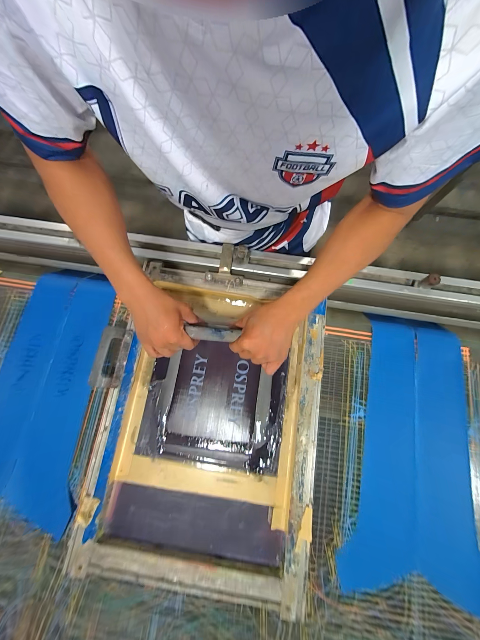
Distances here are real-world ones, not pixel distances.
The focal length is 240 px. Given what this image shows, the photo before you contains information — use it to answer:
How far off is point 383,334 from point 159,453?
1.669 feet

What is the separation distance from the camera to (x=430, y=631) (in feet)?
1.21

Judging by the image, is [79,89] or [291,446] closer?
[79,89]

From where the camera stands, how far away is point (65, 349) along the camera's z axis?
479 mm

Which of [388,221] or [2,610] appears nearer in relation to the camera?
[388,221]

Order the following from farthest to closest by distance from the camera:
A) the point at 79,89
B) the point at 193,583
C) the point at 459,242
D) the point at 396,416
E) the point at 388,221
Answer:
the point at 459,242 → the point at 396,416 → the point at 193,583 → the point at 388,221 → the point at 79,89

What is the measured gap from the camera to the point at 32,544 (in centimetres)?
40.9

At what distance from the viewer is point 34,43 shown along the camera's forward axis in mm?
176

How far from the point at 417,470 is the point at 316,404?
216 millimetres

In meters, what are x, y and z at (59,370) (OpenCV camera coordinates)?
(-0.361, 0.100, 0.471)

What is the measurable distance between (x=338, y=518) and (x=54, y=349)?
62.3 centimetres

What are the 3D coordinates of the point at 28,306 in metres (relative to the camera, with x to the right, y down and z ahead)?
(-0.444, -0.027, 0.494)

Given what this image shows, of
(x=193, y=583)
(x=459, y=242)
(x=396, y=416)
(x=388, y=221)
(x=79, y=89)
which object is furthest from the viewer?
(x=459, y=242)

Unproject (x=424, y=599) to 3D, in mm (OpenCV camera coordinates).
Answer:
(296, 448, 377)

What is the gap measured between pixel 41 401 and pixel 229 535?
1.389ft

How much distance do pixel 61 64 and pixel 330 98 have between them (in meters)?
0.20

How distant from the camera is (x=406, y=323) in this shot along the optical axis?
0.49 meters

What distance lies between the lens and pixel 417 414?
0.45 meters

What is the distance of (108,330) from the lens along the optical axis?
442 mm

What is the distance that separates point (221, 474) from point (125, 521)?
0.594ft

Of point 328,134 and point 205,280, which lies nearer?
point 328,134

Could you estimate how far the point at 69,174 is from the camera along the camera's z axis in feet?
0.95

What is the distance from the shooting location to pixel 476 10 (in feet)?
0.42
